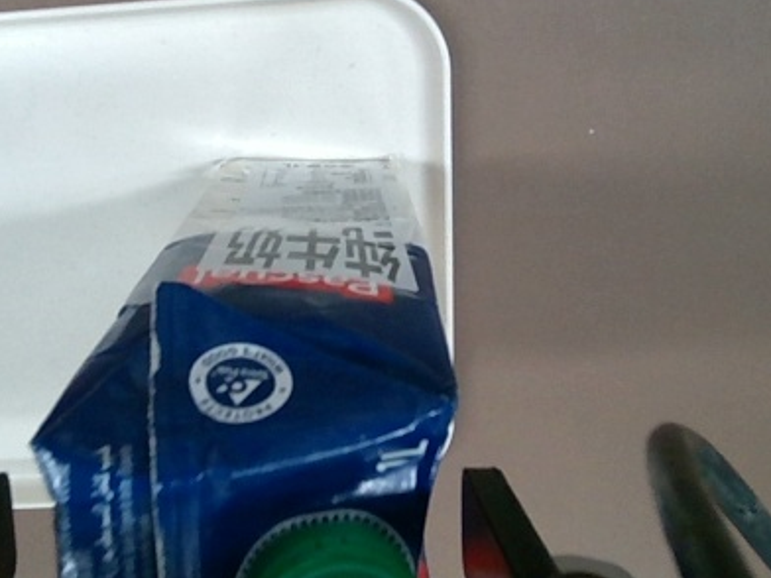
TCP correction for the milk near [266, 461] - 0.3 in to the right, then 1.0 in up
measured depth of the milk near [266, 461] - 4.5 in
